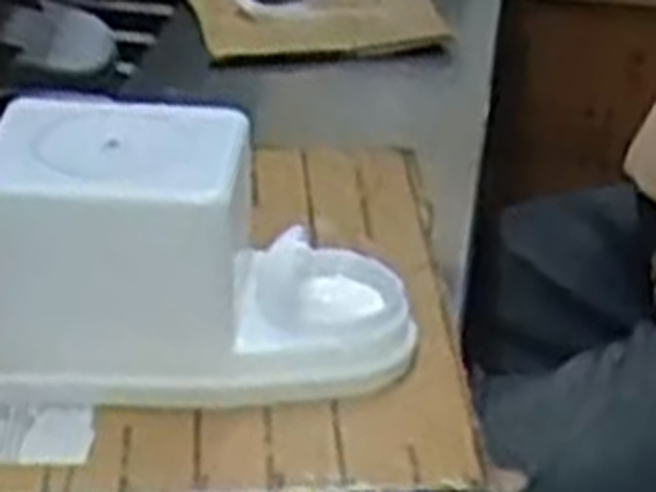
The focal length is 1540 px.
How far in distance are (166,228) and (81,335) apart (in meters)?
0.067

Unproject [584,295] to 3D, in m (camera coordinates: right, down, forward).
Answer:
(0.176, 0.034, 1.051)

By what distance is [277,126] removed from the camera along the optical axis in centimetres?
114.5

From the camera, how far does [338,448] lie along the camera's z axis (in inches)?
26.28

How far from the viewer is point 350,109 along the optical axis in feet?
3.705

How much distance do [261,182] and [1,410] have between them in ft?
0.849

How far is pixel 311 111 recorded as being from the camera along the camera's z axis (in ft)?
3.705

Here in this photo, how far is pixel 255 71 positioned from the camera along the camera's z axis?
1099mm

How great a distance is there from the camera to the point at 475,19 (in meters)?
1.325

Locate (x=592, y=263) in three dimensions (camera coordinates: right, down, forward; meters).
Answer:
(0.182, 0.012, 1.052)

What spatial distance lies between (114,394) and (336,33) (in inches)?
18.38

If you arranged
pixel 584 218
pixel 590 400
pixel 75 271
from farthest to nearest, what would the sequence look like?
pixel 584 218, pixel 590 400, pixel 75 271

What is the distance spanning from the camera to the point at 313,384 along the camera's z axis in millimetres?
693

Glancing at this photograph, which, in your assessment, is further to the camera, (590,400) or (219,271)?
(590,400)

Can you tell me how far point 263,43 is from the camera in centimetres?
110.9

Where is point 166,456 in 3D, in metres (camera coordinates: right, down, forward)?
(-0.068, 0.090, 0.664)

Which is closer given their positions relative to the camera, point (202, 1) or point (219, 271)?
point (219, 271)

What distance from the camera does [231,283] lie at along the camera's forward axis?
0.673 meters

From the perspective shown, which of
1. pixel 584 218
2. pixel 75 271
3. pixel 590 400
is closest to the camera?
pixel 75 271

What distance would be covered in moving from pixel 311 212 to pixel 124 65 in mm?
341

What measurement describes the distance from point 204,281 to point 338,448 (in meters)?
0.092

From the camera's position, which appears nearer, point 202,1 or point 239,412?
point 239,412

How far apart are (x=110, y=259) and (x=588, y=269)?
0.477 m
